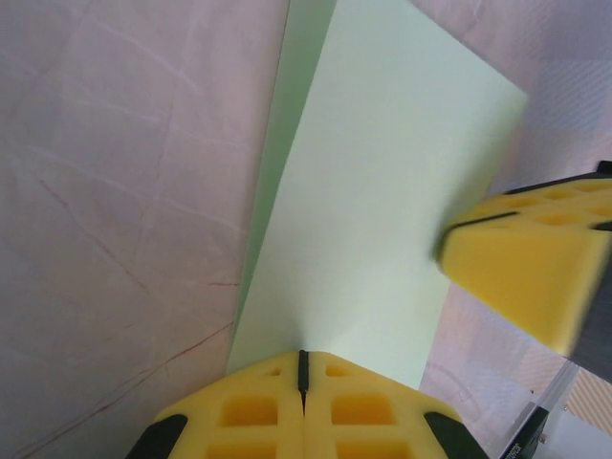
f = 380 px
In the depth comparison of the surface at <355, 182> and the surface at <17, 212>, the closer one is the surface at <17, 212>.
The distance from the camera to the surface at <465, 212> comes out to 13.1 centimetres.
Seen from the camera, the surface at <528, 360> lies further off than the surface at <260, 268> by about 21.6 centimetres.
